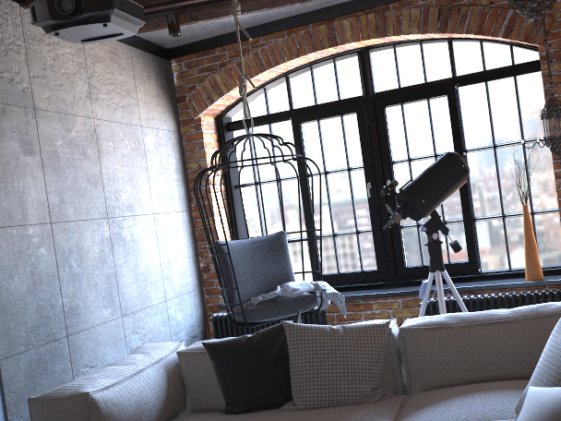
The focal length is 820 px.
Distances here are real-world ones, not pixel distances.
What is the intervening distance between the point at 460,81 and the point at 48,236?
3.13 meters

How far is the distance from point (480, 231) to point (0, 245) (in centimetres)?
4060

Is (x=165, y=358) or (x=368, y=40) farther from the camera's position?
(x=368, y=40)

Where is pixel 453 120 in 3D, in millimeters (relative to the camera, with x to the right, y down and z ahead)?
(1300, -678, 6080)

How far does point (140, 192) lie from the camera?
6.17 meters

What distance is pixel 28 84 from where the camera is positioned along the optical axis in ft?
16.1

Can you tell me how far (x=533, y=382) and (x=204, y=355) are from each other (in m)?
1.67

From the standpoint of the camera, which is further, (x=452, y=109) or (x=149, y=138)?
(x=149, y=138)

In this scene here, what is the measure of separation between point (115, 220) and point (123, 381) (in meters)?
2.42

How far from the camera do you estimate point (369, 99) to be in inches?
253

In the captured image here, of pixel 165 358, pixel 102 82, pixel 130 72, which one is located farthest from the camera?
pixel 130 72

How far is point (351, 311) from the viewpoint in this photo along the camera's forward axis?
6.37 metres

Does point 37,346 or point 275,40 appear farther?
point 275,40

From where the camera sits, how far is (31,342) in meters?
4.56

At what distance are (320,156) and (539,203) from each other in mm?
12004

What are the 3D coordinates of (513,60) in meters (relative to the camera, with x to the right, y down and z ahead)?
(1.69, -1.09, 5.82)

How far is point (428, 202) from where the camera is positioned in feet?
16.4

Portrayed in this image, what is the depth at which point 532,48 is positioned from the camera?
18.7 feet

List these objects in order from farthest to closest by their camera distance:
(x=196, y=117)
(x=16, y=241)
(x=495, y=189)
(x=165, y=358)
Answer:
(x=495, y=189) → (x=196, y=117) → (x=16, y=241) → (x=165, y=358)

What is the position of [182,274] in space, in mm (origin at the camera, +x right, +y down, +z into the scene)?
(-790, 521, 6719)

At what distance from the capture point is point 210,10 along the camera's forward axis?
5.72m

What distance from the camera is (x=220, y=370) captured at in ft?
11.8

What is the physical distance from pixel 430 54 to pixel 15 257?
41.1m
